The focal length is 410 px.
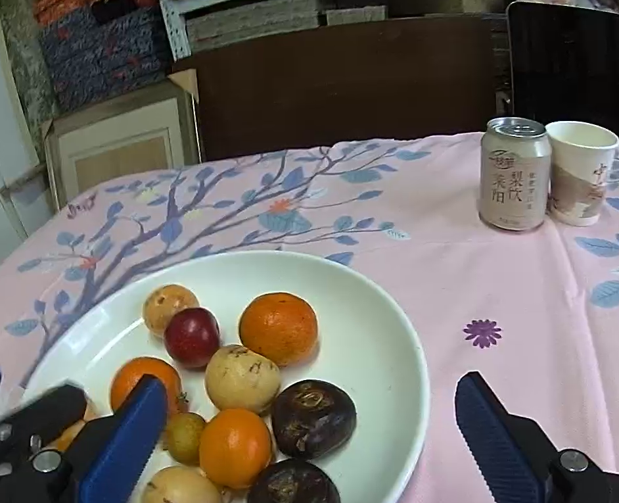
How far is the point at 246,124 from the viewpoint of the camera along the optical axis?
109.6 cm

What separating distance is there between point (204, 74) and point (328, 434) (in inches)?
43.52

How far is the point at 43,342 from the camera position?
1.015 feet

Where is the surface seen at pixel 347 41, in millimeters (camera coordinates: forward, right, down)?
(954, 99, -549)

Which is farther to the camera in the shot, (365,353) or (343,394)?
(365,353)

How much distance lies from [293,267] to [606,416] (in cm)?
23.2

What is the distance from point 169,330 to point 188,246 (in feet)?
0.564

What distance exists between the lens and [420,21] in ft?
2.914

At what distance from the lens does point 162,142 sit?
112.3 centimetres

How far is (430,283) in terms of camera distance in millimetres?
295

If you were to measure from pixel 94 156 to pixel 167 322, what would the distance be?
1172mm

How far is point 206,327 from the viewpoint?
0.793 feet

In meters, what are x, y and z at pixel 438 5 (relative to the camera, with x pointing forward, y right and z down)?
(0.918, 0.348, -0.674)

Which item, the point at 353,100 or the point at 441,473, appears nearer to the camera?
the point at 441,473

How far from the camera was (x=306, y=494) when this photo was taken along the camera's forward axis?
0.148 metres

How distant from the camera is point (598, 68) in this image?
2.406 feet

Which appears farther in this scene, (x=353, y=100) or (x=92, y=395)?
(x=353, y=100)
